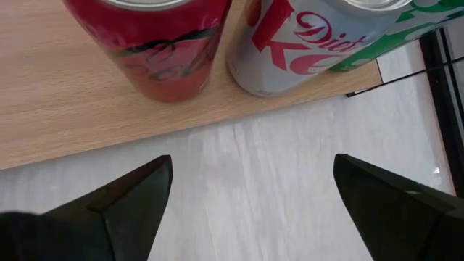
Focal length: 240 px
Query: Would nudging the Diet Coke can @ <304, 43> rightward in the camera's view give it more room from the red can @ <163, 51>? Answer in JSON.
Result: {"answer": "yes"}
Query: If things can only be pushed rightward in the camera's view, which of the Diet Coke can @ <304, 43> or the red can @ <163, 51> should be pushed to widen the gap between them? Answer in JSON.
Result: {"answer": "the Diet Coke can"}
